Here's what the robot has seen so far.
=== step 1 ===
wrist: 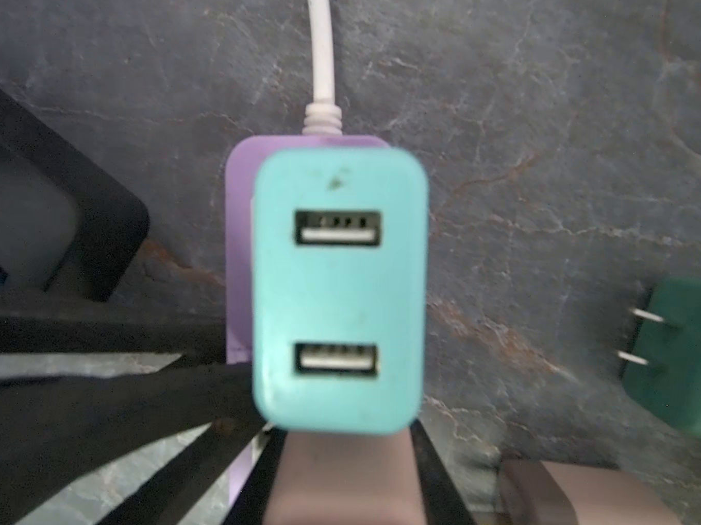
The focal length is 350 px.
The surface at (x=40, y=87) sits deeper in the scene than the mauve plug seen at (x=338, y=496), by 70 mm.
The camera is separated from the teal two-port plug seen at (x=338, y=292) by 50 mm.
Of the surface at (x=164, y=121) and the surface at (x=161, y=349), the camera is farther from the surface at (x=164, y=121).
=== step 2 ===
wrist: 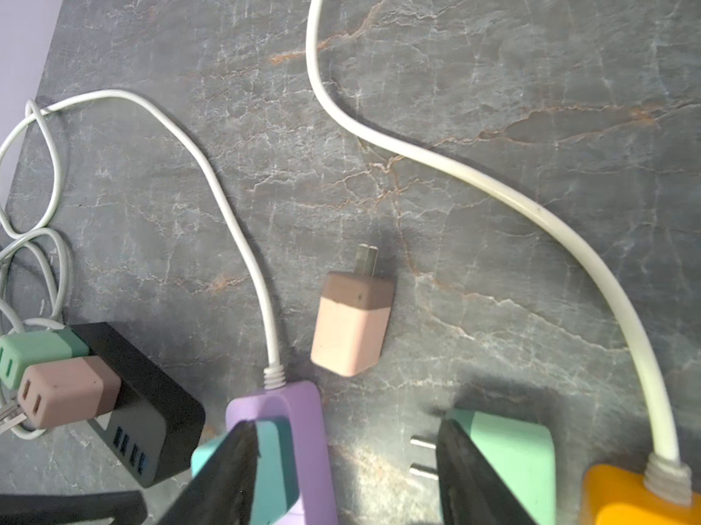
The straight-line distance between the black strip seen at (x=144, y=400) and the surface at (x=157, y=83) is 272 mm.
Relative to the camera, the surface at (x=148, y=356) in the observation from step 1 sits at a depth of 135 mm.
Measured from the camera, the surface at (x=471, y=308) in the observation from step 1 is 126 mm away.
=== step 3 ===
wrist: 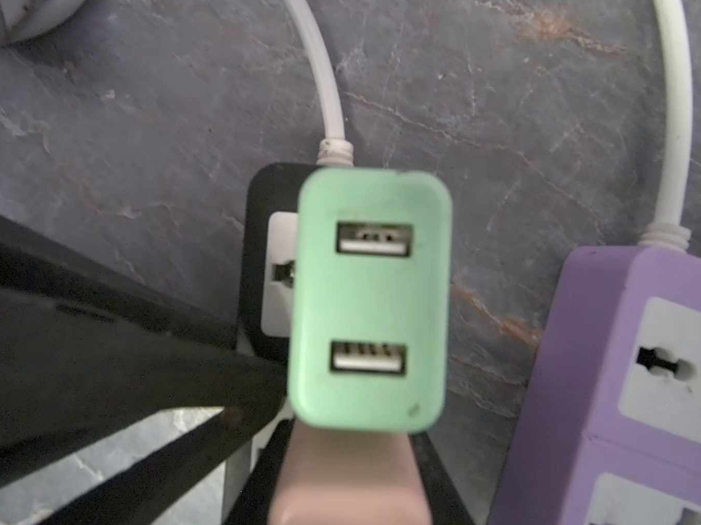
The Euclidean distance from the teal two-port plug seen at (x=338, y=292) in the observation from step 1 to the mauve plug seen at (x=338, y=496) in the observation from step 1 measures 31 mm.
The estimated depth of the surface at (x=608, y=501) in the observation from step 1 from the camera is 110 mm.
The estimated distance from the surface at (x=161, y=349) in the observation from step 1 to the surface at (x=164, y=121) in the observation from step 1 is 78 mm.
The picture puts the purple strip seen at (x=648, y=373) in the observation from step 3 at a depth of 104 mm.
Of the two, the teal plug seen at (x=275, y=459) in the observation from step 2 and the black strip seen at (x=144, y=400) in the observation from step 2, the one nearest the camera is the teal plug.
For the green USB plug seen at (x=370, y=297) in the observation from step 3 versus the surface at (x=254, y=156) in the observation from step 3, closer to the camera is the green USB plug seen at (x=370, y=297) in the observation from step 3.
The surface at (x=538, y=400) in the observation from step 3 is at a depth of 126 mm.
